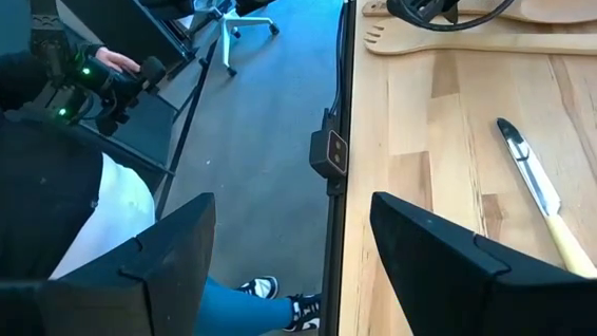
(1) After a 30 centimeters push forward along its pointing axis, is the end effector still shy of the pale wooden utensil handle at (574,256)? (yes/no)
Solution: No.
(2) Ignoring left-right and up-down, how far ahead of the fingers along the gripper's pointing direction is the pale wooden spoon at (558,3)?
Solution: 30.8 centimeters.
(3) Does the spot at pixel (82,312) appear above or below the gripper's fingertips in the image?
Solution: Below.
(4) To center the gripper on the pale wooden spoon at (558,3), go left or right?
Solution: Right.
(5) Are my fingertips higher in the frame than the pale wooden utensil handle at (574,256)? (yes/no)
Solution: Yes.
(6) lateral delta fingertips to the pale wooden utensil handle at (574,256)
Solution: Right by 23.2 centimeters.
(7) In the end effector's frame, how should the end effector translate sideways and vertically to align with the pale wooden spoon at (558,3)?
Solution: Right by 31.3 centimeters, up by 7.2 centimeters.
